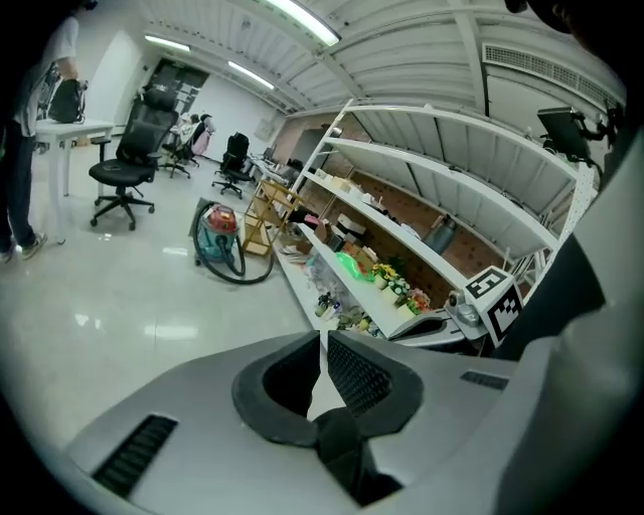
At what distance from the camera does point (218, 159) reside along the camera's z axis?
4.083 m

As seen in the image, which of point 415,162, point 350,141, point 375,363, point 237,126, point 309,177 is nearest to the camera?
point 375,363

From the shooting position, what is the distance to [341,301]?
4.839 feet

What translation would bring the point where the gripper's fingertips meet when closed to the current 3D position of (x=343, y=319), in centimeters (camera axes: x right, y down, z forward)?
(15.1, 45.9, 105.8)

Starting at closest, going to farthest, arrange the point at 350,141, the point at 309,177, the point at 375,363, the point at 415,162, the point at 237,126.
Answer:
the point at 375,363, the point at 415,162, the point at 350,141, the point at 309,177, the point at 237,126

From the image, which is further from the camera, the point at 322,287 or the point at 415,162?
the point at 322,287

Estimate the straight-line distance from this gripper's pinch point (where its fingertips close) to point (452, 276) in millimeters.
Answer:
734

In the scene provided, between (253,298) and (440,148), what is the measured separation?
2.038 metres

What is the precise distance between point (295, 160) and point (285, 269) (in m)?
1.872

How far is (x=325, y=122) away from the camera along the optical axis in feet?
8.729

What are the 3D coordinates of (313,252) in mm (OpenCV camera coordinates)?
(-137, -37, 2004)

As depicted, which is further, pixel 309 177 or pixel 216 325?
pixel 309 177

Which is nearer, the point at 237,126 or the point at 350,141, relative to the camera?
the point at 350,141

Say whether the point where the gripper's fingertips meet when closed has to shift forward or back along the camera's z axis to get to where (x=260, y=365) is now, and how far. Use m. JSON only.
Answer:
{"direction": "back", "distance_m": 0.044}

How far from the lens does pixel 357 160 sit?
1.478 m

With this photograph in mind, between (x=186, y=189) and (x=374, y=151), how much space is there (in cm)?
268.2

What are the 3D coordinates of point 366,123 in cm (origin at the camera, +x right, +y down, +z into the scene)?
(47.6, -147.4, 134.8)

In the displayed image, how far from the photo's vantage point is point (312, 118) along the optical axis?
3.095m

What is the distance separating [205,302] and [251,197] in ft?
9.764

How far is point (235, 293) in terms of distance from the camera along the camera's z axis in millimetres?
1096

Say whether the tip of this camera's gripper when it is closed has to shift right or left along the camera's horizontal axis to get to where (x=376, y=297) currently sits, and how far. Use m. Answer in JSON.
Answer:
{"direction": "right", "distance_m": 0.348}

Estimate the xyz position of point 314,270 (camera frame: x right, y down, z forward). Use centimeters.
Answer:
(-9.7, 14.9, 157.2)

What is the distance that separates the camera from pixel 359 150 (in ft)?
3.750

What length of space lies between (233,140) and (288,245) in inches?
101.63

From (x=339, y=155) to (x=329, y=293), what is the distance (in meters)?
2.147

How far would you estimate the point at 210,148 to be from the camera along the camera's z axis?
3.703 m

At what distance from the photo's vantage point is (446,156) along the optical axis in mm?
1006
